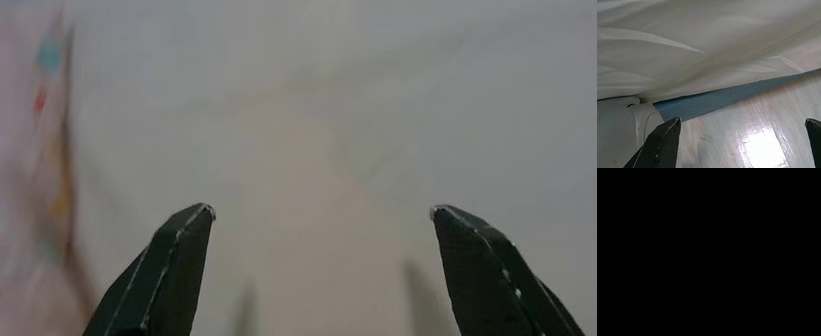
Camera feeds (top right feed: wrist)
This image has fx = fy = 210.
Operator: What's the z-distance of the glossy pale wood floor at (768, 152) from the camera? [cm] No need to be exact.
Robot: It's roughly 47 cm from the lens.
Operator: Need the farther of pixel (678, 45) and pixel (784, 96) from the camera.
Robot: pixel (784, 96)
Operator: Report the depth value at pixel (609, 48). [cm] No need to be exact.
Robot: Roughly 12 cm from the viewpoint.
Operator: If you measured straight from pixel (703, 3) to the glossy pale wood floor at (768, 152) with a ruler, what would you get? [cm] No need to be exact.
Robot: Roughly 44 cm in a straight line.
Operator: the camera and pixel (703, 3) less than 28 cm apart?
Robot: yes
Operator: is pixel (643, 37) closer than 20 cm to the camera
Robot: yes
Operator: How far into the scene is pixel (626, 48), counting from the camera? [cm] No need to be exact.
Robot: Its depth is about 12 cm.
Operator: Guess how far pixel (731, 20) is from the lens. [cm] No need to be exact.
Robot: Around 13 cm.
